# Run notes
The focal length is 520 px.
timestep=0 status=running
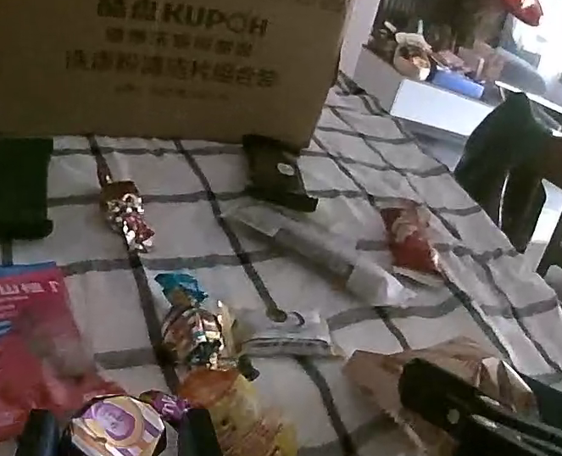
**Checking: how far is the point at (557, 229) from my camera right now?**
54.9 centimetres

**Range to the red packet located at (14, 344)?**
15.0 centimetres

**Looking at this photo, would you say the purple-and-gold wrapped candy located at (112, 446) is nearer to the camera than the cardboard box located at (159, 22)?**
Yes

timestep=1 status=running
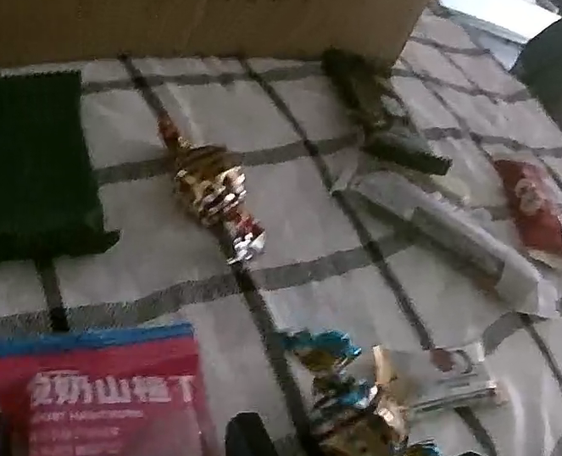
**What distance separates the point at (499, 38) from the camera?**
271.1 centimetres

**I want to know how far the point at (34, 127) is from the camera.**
16.4 centimetres

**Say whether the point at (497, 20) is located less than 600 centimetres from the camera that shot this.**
Yes

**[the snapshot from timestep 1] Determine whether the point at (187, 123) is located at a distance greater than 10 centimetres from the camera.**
Yes

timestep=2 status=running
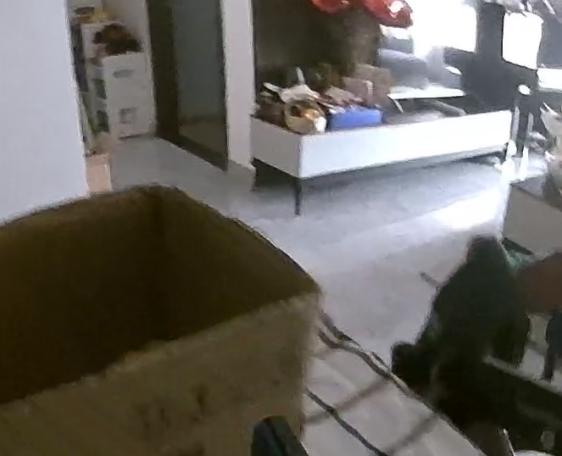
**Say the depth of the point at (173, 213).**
30.6 centimetres

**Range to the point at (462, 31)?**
328.5 centimetres

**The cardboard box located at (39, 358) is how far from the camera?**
29.5 centimetres

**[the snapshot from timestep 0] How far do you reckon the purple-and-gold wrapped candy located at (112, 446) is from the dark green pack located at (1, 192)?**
18.0 centimetres

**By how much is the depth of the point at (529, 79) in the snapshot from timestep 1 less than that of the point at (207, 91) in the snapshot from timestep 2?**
256.3 centimetres

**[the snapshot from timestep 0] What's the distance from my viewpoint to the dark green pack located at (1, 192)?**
23.0 centimetres

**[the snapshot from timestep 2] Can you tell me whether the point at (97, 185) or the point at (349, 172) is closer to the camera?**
The point at (97, 185)

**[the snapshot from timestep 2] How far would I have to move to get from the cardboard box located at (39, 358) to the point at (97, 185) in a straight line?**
161.2 centimetres

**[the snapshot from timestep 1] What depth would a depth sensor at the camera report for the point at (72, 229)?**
14.3 centimetres

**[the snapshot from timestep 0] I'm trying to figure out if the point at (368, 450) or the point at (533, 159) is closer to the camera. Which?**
The point at (368, 450)

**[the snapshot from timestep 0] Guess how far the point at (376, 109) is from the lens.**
51.3 centimetres

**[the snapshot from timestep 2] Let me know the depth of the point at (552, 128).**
181.1 centimetres

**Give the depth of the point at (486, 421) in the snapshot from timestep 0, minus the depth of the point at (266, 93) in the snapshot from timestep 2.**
-234.1 centimetres

